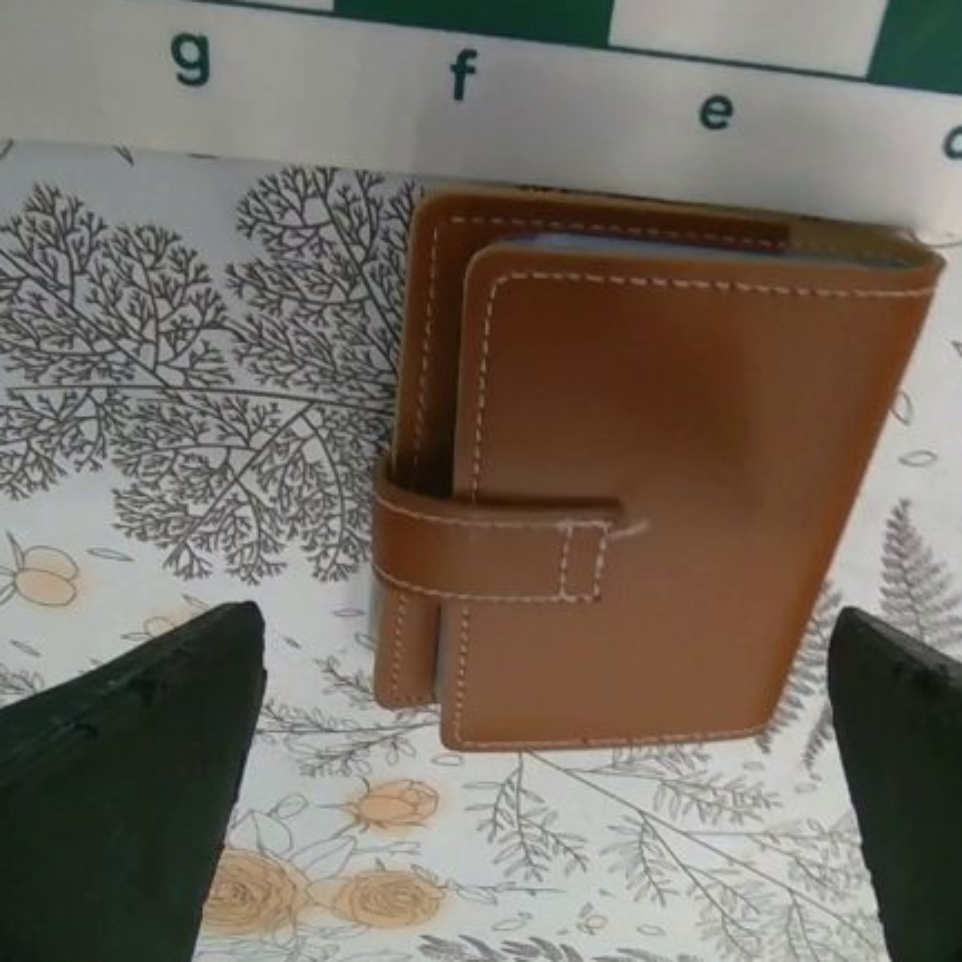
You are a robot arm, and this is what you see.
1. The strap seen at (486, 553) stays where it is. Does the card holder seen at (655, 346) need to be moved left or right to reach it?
Left.
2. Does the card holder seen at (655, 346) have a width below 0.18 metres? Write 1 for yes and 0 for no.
1
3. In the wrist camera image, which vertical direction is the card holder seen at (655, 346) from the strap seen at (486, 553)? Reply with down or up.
Up.
